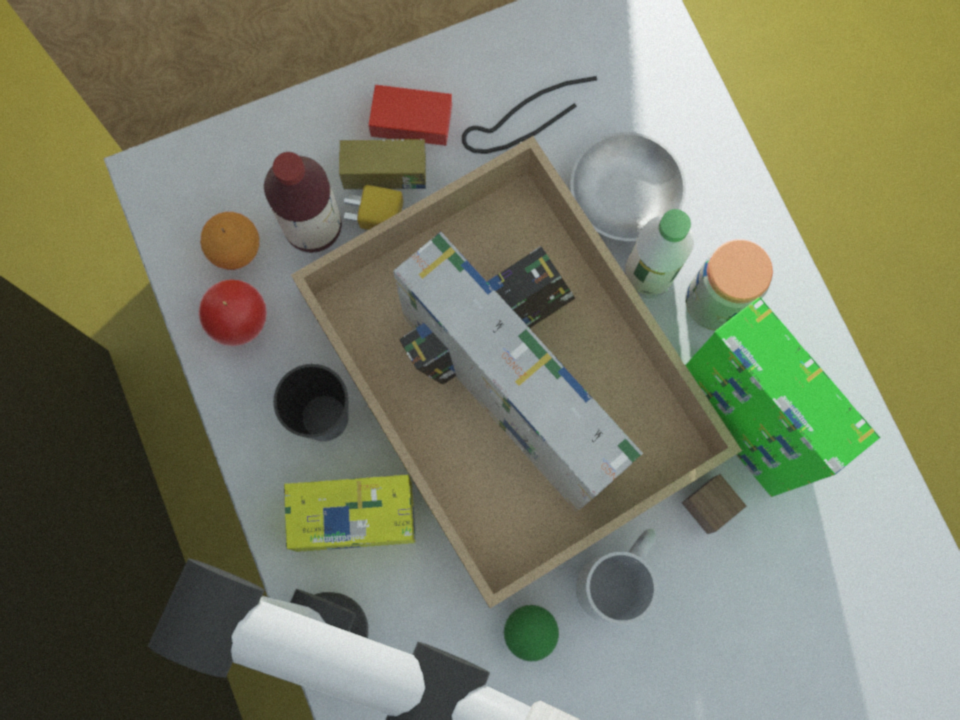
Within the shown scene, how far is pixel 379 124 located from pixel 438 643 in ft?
1.871

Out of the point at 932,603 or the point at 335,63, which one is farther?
the point at 335,63

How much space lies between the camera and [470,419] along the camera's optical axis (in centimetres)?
121.5

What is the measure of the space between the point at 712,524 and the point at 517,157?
0.440 meters

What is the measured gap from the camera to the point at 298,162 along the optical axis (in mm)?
1094

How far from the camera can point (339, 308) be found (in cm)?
124.0

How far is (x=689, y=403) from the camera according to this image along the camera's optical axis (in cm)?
118.2

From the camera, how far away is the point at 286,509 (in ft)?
3.696

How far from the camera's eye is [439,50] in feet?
4.298

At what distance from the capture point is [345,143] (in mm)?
1233

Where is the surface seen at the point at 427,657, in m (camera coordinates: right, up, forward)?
(-0.040, -0.224, 0.845)

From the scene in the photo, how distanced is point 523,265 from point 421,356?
137mm

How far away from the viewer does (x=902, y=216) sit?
198.4 centimetres

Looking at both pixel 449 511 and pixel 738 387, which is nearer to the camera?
pixel 738 387

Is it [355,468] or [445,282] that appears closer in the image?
[445,282]

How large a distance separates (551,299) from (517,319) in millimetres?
118

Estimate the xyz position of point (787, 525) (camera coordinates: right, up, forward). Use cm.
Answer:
(32.9, -17.7, 119.7)
